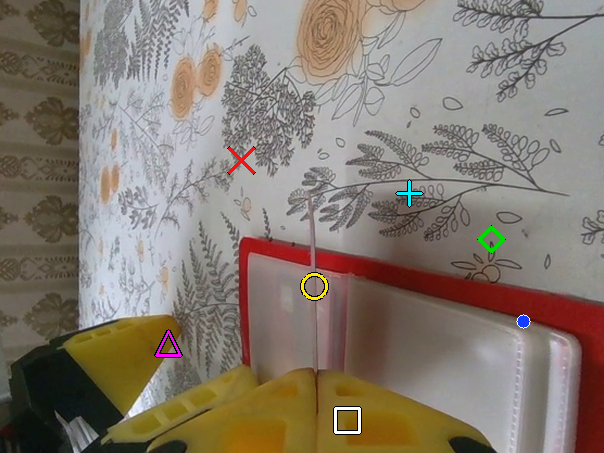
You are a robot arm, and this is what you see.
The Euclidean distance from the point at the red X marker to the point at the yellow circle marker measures 100 millimetres.
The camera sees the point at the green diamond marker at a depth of 112 millimetres.
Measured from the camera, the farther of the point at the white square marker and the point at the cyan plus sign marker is the point at the cyan plus sign marker.
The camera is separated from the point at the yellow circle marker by 142 millimetres.
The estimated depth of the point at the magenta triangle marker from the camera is 270 millimetres.
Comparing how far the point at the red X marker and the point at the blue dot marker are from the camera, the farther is the point at the red X marker.
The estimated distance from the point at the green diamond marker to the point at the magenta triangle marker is 220 millimetres.
